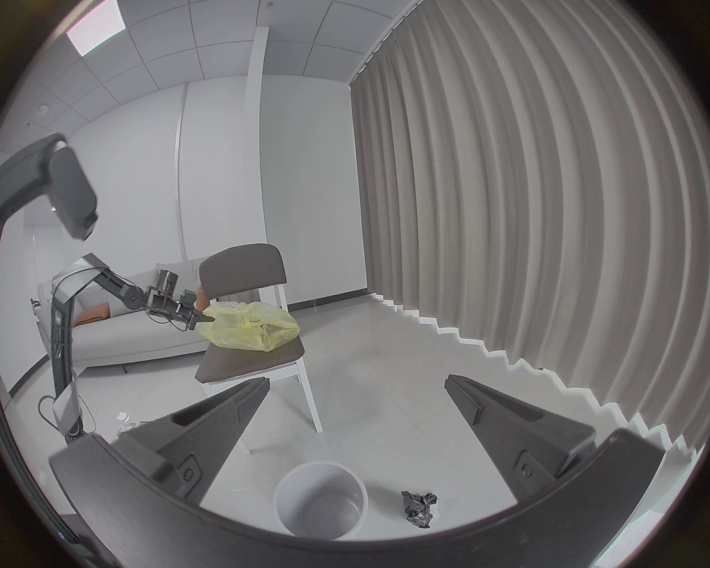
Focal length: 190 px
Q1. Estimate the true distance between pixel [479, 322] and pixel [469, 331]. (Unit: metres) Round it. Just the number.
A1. 0.1

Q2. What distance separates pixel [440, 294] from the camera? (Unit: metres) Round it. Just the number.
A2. 1.4

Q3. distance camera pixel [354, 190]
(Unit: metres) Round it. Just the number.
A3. 2.2

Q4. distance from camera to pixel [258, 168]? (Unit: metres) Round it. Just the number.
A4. 1.1

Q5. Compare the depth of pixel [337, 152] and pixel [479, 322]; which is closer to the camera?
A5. pixel [479, 322]

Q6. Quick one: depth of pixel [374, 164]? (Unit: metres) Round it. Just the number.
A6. 1.8

